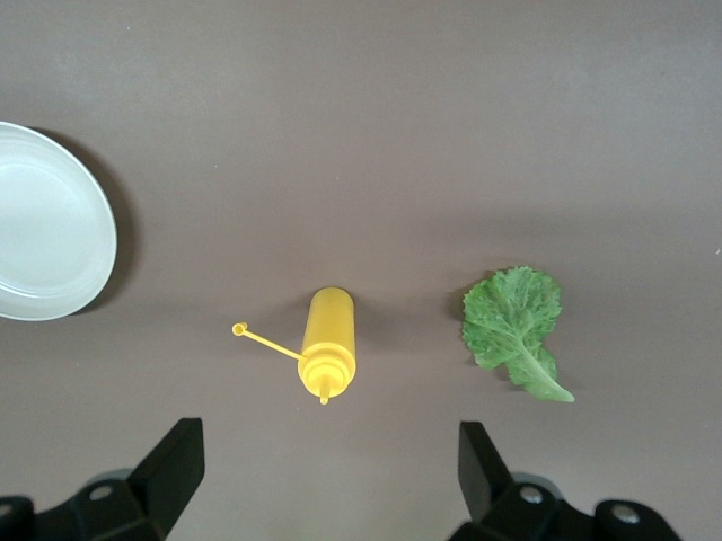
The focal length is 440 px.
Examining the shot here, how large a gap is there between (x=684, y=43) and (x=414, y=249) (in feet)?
1.058

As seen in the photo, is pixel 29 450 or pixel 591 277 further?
pixel 29 450

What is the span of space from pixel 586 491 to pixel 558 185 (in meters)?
0.415

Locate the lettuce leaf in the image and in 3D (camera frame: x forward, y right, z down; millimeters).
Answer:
(514, 327), at (472, 163, 60)

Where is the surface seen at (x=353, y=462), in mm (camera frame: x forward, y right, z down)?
(552, -13, 242)

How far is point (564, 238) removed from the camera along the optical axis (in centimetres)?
46.8

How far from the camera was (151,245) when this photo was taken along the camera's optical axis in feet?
1.505

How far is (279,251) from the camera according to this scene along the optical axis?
1.524 feet

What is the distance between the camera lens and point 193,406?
0.520 m

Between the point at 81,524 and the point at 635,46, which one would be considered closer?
the point at 81,524

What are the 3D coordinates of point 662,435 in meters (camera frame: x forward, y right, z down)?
(0.552, 0.382, 0.209)

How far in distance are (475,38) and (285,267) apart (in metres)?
0.292

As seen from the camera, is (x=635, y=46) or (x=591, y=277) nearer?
(x=635, y=46)

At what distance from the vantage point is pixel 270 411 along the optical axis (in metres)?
0.525

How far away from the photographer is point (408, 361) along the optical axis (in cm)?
50.9

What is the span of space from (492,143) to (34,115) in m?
0.447

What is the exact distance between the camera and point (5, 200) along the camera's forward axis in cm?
43.5

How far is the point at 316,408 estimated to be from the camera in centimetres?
52.6
